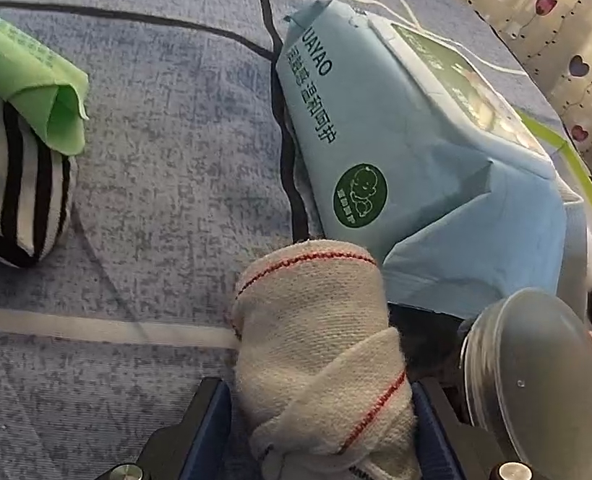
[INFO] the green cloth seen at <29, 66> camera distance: 11 centimeters
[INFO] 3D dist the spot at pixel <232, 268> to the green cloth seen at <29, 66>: 10 centimeters
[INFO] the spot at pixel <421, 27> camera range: 38 centimeters
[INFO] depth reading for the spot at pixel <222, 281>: 15 centimeters
